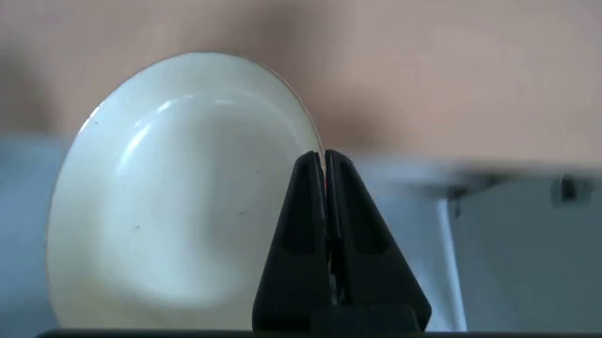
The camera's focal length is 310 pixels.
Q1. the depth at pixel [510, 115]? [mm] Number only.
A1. 190

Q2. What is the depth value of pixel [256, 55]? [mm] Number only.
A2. 250

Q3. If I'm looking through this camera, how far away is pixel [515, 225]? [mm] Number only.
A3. 409

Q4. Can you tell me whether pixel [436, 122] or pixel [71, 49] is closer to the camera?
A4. pixel [436, 122]

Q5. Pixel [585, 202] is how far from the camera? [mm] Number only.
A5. 267

